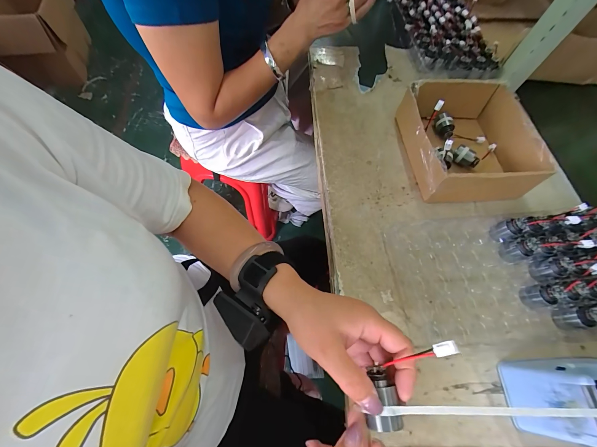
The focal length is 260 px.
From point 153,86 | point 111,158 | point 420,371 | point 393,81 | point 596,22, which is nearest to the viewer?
point 111,158

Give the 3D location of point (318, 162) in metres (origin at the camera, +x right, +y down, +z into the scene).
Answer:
(0.035, -0.110, 0.467)

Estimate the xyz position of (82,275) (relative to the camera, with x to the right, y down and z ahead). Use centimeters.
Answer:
(-14.6, 3.5, 17.4)

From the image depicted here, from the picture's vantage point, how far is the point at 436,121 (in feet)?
1.627

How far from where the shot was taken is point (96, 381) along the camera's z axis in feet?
0.563

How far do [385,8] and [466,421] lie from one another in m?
0.930

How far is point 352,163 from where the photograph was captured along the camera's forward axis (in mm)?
460

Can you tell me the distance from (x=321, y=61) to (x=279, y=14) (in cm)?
13.0

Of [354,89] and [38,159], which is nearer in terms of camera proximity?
[38,159]

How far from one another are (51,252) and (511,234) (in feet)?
1.704

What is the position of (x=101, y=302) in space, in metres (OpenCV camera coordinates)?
(-0.137, 0.055, 0.180)

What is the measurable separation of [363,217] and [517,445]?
320 millimetres

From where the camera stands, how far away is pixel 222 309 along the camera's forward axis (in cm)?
27.7

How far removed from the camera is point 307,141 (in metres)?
0.676

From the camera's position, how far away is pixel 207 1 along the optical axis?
1.237 ft

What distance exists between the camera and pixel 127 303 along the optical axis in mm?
190

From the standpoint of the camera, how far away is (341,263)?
379 mm

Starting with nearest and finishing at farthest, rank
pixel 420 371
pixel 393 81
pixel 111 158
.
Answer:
pixel 111 158 → pixel 420 371 → pixel 393 81

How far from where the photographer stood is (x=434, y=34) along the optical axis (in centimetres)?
57.4

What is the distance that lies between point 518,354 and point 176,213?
46.0 cm

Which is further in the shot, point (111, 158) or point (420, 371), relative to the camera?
point (420, 371)

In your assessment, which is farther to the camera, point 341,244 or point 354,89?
point 354,89

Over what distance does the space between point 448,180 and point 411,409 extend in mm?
300
